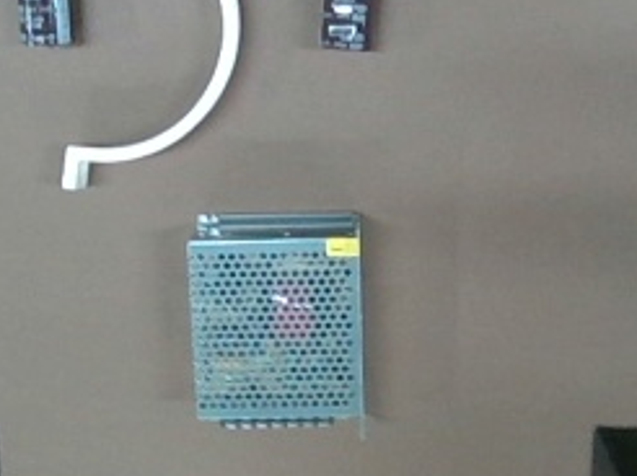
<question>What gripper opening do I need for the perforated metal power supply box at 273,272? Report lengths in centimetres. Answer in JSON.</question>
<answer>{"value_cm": 9.8}</answer>
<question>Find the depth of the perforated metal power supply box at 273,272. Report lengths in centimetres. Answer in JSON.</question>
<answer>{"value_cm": 57.6}</answer>
